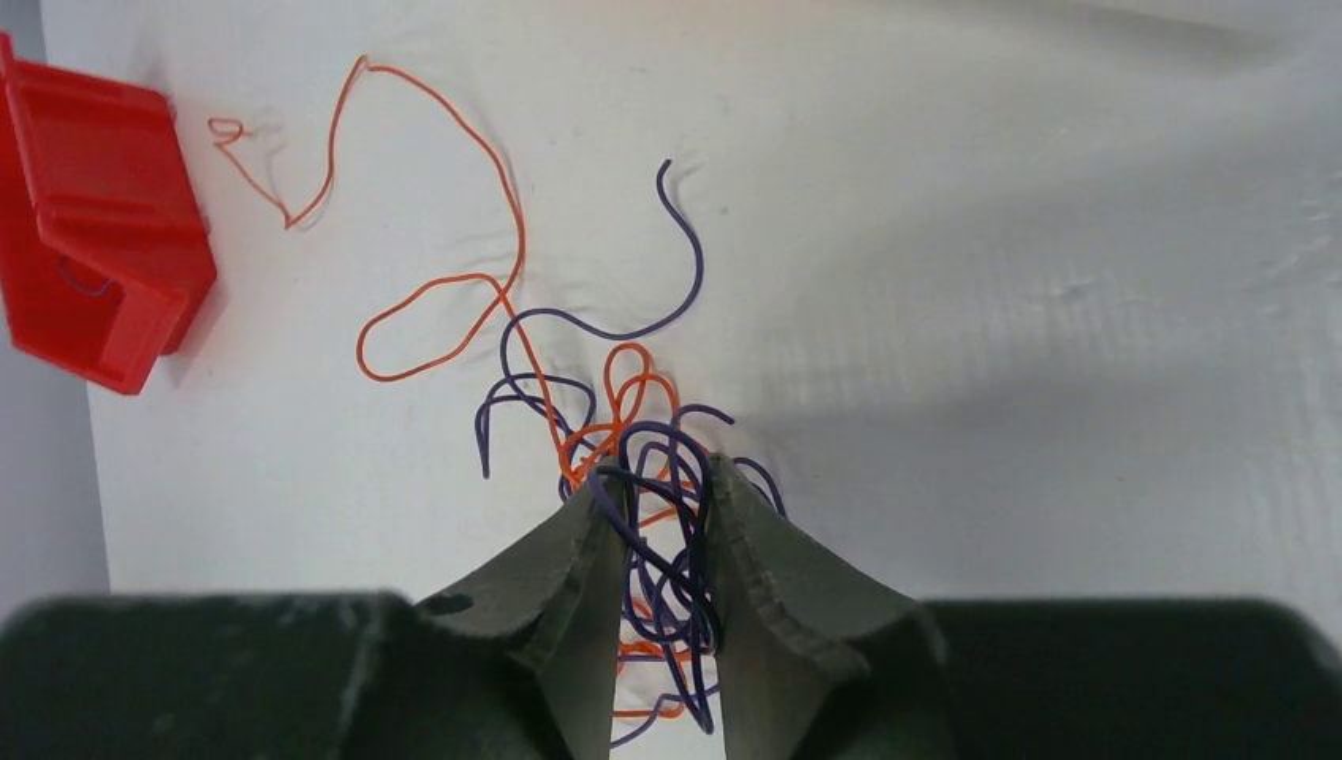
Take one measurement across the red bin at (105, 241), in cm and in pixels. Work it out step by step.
Real size ≈ 18.9 cm
Opposite edges: (108, 81), (108, 387)
Size in pixels = 387 - 81 = 306 px
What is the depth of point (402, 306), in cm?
29.8
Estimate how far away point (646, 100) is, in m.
0.211
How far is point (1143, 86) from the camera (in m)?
0.135
